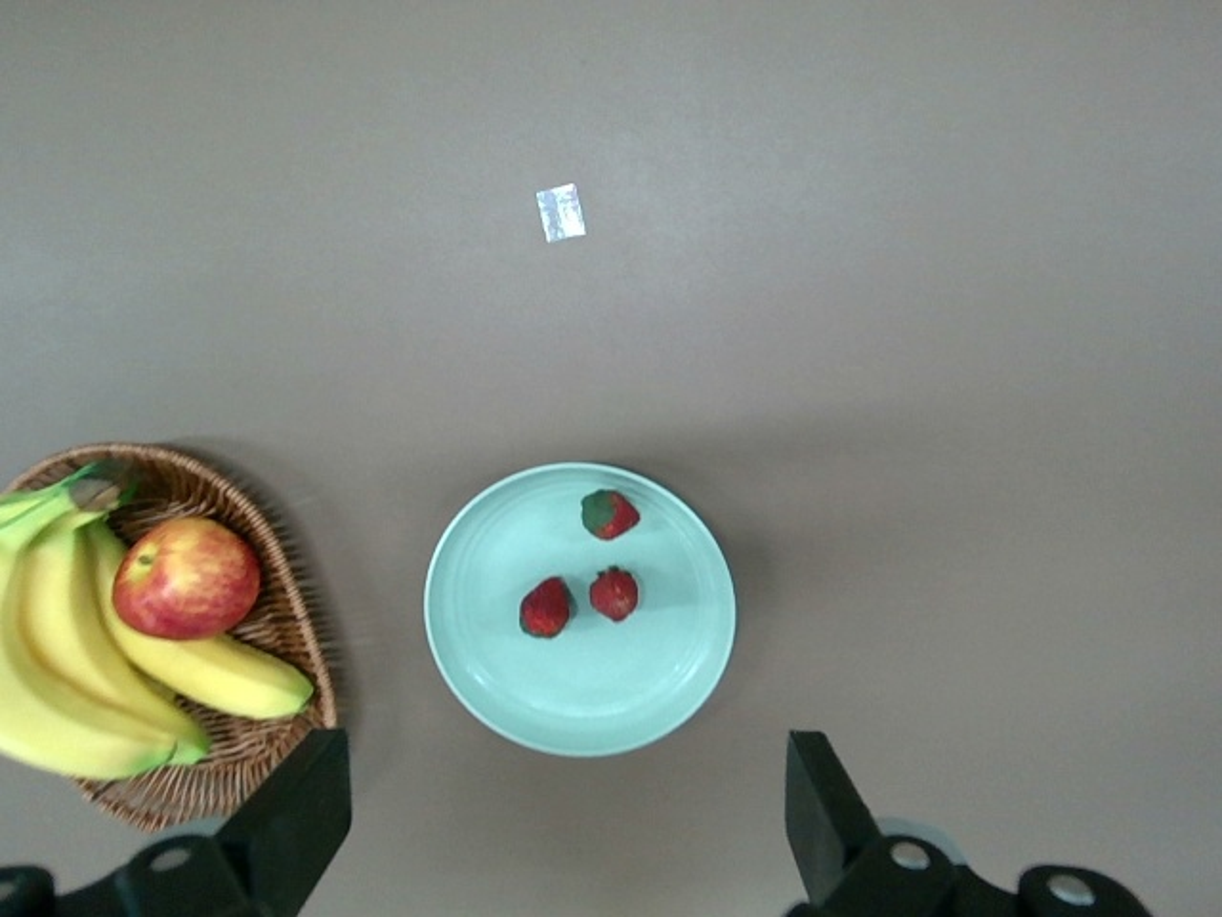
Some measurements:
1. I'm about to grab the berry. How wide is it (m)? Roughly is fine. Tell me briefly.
0.04 meters or so.
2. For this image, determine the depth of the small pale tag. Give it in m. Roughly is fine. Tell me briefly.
Approximately 0.44 meters.
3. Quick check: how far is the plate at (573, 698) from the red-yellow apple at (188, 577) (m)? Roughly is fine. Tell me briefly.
Around 0.25 meters, point to point.
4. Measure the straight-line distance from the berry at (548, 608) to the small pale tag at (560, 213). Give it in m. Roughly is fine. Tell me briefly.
They're about 0.24 meters apart.
